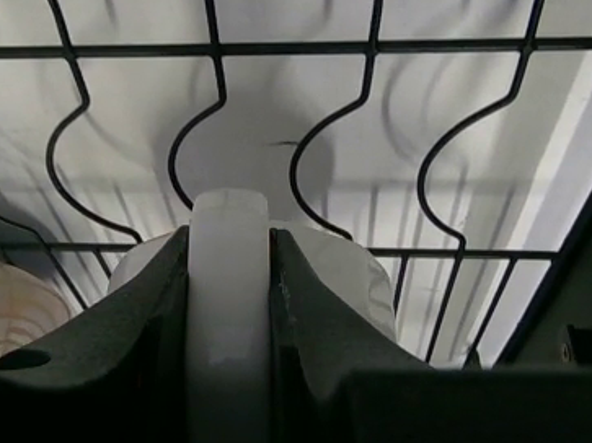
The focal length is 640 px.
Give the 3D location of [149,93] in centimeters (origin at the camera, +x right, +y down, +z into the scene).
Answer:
(-4.5, -3.9, 19.2)

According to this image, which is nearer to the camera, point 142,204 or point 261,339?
point 261,339

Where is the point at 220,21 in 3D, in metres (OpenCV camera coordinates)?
(-0.020, -0.054, 0.169)

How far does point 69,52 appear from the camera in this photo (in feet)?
0.575

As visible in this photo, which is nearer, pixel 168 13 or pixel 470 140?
pixel 168 13

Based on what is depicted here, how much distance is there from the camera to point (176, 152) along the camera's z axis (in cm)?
21.4

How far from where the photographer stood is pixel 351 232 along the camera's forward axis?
25.1cm

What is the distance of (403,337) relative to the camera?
0.315 meters

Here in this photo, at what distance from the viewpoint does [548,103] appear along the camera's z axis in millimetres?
191

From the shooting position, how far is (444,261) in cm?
26.3

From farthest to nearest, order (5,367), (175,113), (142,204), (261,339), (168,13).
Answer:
(142,204), (175,113), (168,13), (261,339), (5,367)

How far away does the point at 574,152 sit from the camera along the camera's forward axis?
209mm

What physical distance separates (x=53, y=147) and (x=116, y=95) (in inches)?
1.30

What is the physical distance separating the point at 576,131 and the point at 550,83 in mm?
24

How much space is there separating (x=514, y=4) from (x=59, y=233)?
0.628ft

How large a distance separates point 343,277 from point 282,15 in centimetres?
7.1

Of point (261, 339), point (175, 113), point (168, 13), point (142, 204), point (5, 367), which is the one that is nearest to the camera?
point (5, 367)

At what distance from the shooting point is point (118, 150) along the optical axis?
0.215 m

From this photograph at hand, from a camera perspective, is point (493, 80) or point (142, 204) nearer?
point (493, 80)

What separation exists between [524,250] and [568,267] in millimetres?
47

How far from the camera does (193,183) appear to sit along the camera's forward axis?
0.228 metres

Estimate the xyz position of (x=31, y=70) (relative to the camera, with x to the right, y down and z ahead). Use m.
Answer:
(-0.080, -0.045, 0.185)

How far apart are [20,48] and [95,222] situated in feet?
0.272
